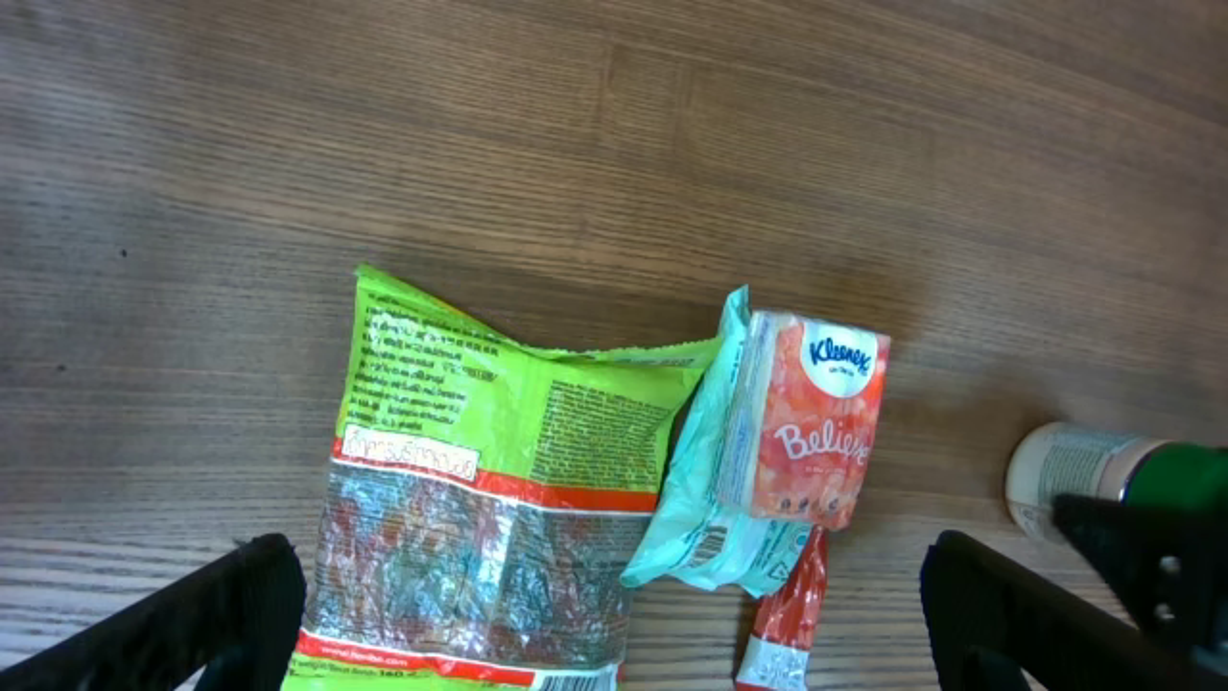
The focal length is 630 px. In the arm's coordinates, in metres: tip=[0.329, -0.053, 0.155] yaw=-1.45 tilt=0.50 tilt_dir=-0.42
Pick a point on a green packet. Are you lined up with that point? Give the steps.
Green packet: pixel (501, 434)
Where the gripper would land: (512, 424)
Error right in the image ≈ -0.003 m
Error up in the image ≈ -0.004 m
Image right, in the arm's axes = (cos(yaw), sin(yaw)) = (cos(-1.45), sin(-1.45)) = (0.121, -0.993)
Image up, in the arm's axes = (-sin(yaw), cos(yaw)) = (0.993, 0.121)
Move = error right × image right + error up × image up = -0.003 × (0.121, -0.993) + (-0.004) × (0.993, 0.121) = (-0.004, 0.002) m
Target = tip + move = (0.329, -0.053) + (-0.004, 0.002) = (0.325, -0.051) m
Distance to move = √((-0.004)² + 0.002²) = 0.004 m
Lined up (within 0.02 m)? 0.004 < 0.02, so yes
